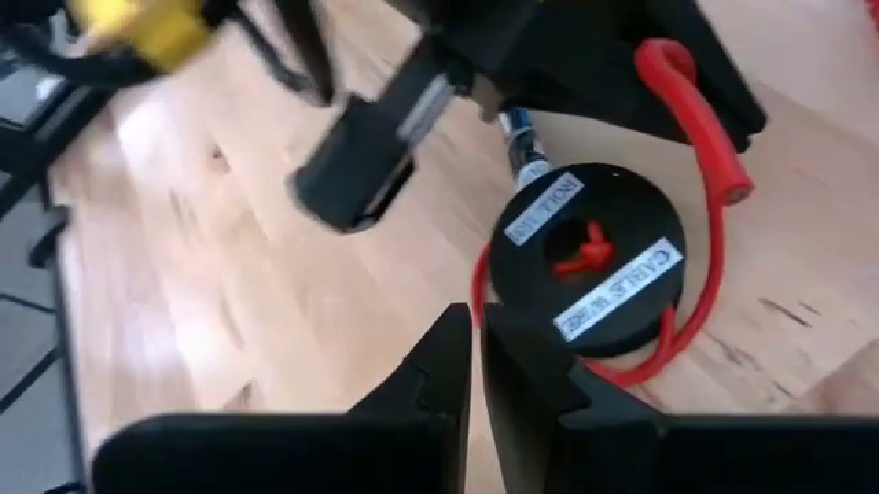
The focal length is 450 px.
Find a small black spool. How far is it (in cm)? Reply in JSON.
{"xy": [621, 201], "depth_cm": 15.7}
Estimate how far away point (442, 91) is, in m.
0.13
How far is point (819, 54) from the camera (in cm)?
17.4
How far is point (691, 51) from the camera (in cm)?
12.0
